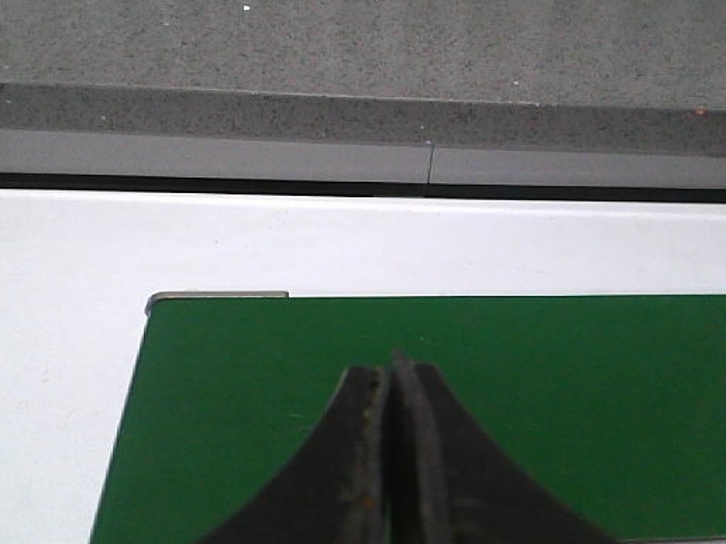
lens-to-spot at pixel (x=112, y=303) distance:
48.8 centimetres
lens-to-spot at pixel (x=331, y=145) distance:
55.8 centimetres
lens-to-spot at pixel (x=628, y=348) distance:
38.4 centimetres
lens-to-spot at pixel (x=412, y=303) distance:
40.3 centimetres
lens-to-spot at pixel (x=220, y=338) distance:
37.9 centimetres
